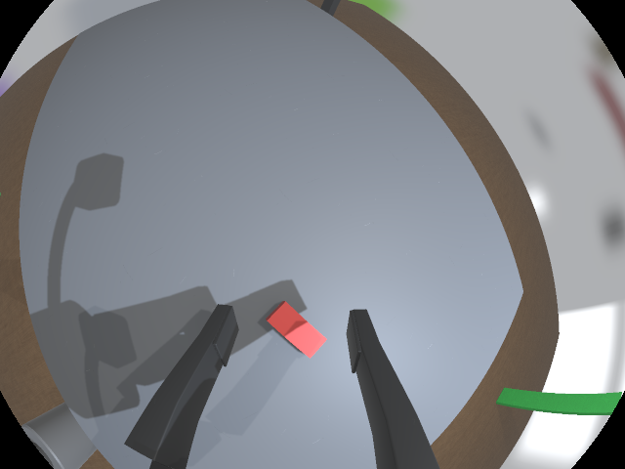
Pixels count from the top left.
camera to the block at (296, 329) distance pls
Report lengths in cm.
Around 15.5 centimetres.

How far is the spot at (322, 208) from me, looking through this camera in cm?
Around 20.2 centimetres.

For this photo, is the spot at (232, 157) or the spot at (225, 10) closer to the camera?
The spot at (232, 157).

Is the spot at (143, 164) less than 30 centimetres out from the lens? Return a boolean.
True

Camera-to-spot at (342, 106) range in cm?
Around 25.5 centimetres.

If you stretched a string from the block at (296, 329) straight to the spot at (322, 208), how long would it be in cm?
Around 11.0 centimetres.

